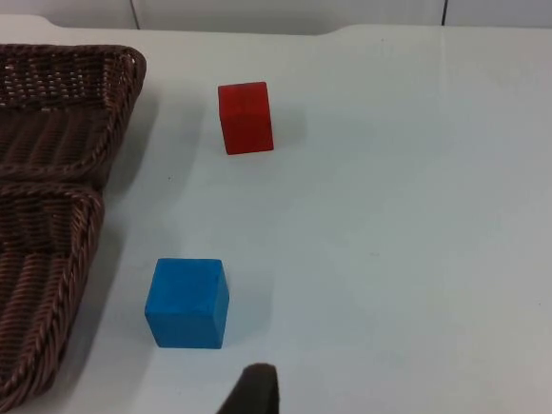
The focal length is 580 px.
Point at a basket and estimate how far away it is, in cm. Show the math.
Position in the image: (49, 221)
Edges: (51, 184), (51, 384)
Size in the image = 384 − 184 = 200 px
Actual size ≈ 15.8 cm
Depth = focal length × actual size ÷ size in the image = 580 × 15.8 ÷ 200 = 45.8 cm
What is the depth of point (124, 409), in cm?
41.1
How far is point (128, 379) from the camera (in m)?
0.426
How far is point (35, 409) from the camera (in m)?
0.414
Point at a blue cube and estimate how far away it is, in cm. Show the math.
Position in the image: (187, 305)
Edges: (185, 347), (188, 259)
Size in the image = √((188 − 185)² + (347 − 259)²) = 88 px
Actual size ≈ 6.7 cm
Depth = focal length × actual size ÷ size in the image = 580 × 6.7 ÷ 88 = 44.2 cm
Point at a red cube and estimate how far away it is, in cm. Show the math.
Position in the image: (244, 102)
Edges: (241, 83), (249, 151)
Size in the image = √((249 − 241)² + (151 − 83)²) = 68 px
Actual size ≈ 6.7 cm
Depth = focal length × actual size ÷ size in the image = 580 × 6.7 ÷ 68 = 57.1 cm
